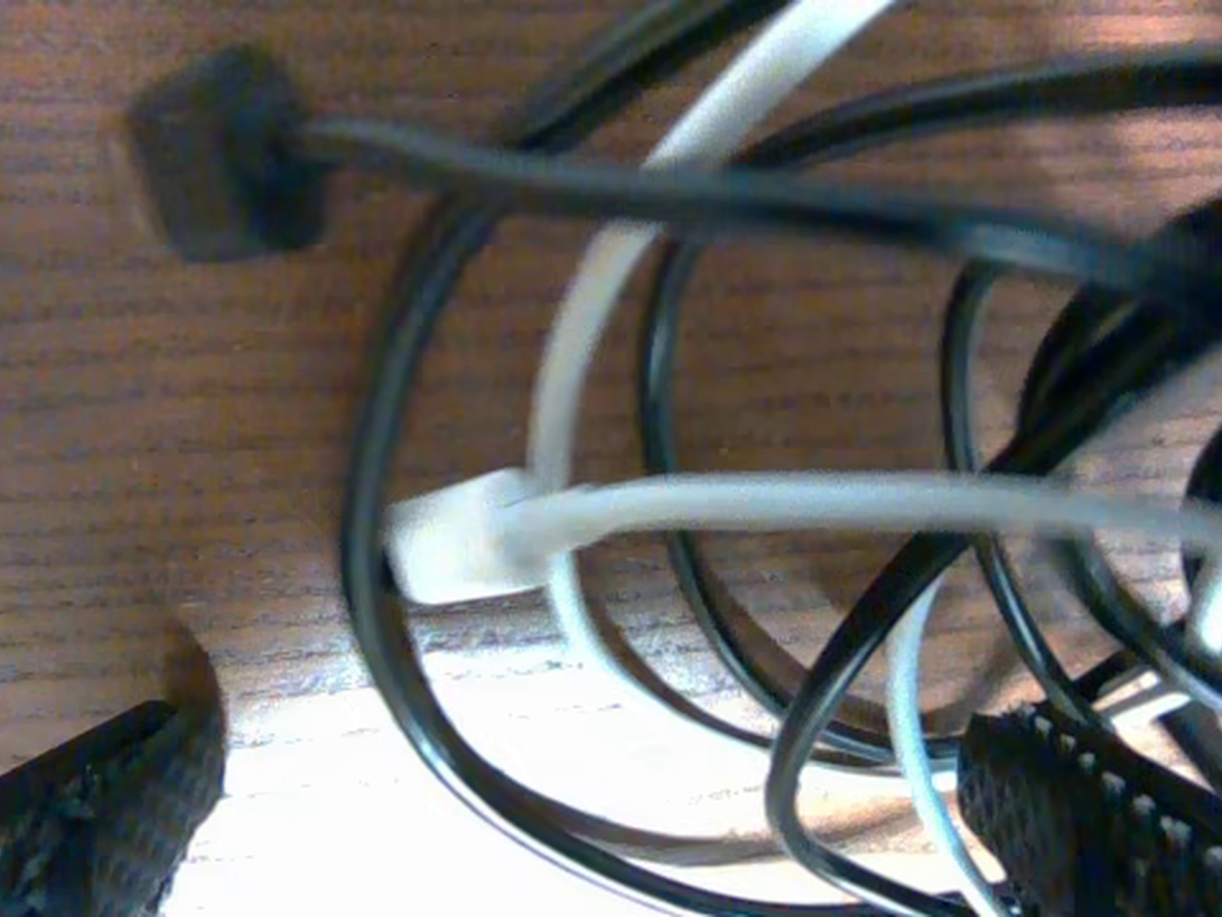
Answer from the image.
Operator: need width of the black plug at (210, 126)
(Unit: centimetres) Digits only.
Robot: 1.6
